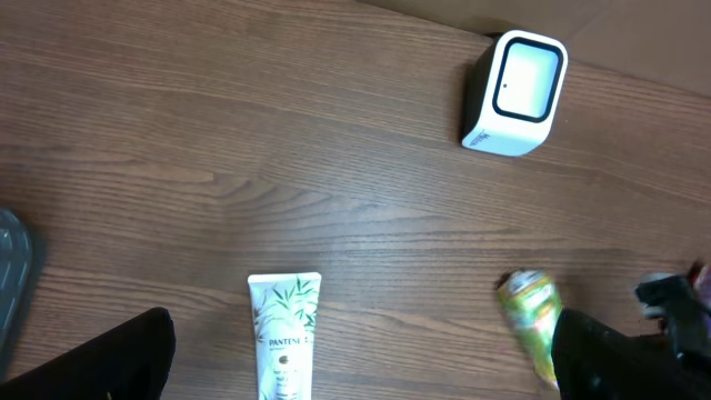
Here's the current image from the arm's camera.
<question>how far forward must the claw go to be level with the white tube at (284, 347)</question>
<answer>roughly 19.1 cm</answer>
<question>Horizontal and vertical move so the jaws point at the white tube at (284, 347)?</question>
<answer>7.4 cm left / 22.1 cm down</answer>
